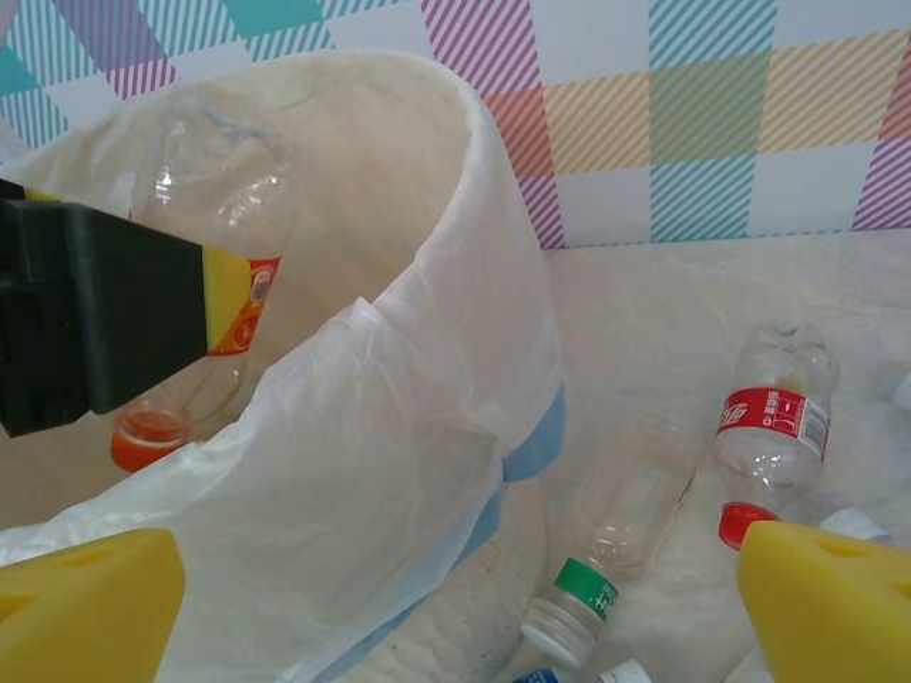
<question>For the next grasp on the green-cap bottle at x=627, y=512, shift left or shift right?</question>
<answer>Looks like right.</answer>
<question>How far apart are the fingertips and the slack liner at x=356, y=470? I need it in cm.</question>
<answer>Something like 4.3 centimeters.</answer>
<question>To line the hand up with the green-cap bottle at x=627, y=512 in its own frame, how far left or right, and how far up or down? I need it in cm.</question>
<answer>Shift 11.7 centimeters to the right and 19.6 centimeters down.</answer>
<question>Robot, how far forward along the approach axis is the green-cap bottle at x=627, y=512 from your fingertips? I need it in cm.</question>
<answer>The green-cap bottle at x=627, y=512: 21.9 centimeters.</answer>
